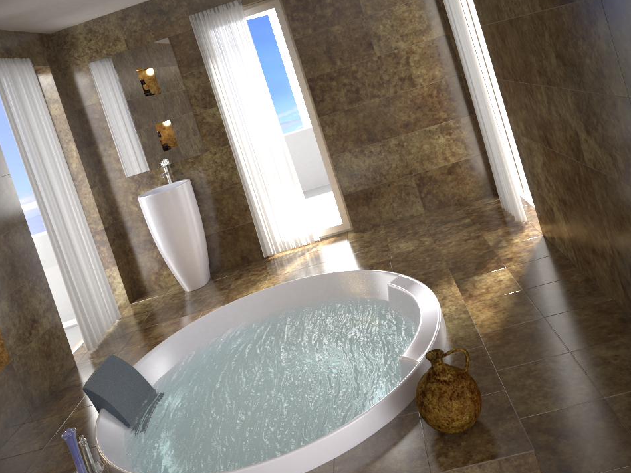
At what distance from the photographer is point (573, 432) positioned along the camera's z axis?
2225 mm

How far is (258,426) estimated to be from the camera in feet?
8.97

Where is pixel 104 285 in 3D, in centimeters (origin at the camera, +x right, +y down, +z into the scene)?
(-172, 38, 484)

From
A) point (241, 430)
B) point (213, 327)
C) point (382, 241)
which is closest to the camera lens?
point (241, 430)

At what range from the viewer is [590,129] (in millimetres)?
2355

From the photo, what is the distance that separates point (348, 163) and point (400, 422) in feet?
9.67

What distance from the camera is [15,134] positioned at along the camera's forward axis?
159 inches

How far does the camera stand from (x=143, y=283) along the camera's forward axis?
17.9 feet

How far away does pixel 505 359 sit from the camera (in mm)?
2754

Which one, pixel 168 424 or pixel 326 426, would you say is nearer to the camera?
pixel 326 426

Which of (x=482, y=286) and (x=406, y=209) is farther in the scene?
(x=406, y=209)

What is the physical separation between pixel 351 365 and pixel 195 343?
1178 millimetres

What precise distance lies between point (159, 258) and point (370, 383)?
312 centimetres

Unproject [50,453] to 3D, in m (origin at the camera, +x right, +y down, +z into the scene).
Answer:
(-1.37, 1.09, 3.28)

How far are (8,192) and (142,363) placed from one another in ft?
5.10

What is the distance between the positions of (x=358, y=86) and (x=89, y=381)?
9.90 feet

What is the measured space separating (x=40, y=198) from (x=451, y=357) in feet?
10.1

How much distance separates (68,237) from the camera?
445 centimetres

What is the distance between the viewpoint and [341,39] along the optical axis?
4690mm

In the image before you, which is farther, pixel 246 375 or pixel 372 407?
pixel 246 375

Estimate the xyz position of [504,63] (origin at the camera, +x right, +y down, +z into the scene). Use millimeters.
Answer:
(1114, -1002, 3262)

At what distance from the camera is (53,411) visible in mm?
3742

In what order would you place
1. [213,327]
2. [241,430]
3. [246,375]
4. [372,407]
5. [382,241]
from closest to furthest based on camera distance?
[372,407]
[241,430]
[246,375]
[213,327]
[382,241]
